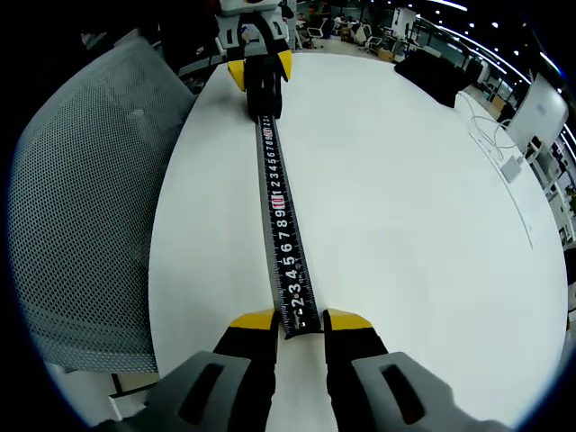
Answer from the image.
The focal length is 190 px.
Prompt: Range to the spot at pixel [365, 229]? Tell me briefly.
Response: 15.9 centimeters, roughly.

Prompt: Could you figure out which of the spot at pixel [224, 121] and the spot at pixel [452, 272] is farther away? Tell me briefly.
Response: The spot at pixel [224, 121], I'd say.

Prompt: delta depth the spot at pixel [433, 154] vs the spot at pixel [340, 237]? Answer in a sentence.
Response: The gap is 5.8 centimeters.

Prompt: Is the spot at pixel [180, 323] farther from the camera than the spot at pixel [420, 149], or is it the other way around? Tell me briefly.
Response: the spot at pixel [420, 149]

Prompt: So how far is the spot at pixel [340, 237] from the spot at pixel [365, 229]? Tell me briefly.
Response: Estimated: 2.5 centimeters.

